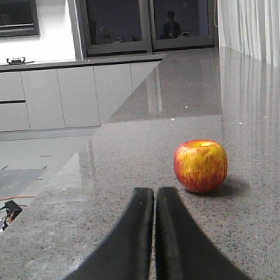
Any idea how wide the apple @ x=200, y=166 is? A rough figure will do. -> Roughly 3 inches.
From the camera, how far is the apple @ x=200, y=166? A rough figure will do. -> It's roughly 18 inches from the lens.
